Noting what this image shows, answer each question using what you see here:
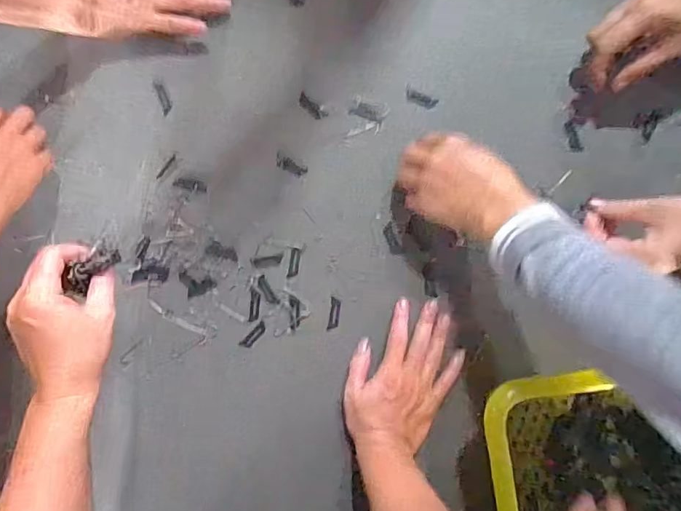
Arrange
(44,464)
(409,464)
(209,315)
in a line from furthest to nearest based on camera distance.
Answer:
(209,315) > (409,464) > (44,464)

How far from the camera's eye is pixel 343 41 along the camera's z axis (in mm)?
532

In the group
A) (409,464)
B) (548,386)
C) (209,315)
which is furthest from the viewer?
(209,315)

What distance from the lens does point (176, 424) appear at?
0.520 m

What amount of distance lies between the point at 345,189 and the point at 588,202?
232 mm

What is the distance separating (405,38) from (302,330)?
32.3cm

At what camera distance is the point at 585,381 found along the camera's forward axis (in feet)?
1.327

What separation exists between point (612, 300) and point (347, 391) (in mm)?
266

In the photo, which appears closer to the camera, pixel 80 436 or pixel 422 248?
pixel 80 436

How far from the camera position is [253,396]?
1.722 feet

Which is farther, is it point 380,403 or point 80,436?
point 380,403

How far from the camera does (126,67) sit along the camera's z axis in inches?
20.49

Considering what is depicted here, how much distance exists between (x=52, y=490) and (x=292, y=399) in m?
0.249

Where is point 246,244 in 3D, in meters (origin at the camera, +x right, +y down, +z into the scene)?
(-0.101, -0.012, 0.531)

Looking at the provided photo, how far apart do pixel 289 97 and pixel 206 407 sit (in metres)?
0.337

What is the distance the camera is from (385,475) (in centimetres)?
44.9

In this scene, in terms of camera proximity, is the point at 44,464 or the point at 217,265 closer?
the point at 44,464

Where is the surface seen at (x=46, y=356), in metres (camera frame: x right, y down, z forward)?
(-0.209, 0.072, 0.341)

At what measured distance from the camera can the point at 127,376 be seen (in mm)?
515

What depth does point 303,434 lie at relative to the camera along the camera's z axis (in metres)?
0.526

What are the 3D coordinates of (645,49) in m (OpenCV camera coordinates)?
(0.272, -0.185, 0.486)

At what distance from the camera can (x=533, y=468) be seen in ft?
1.787

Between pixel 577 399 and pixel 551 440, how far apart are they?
0.165 feet
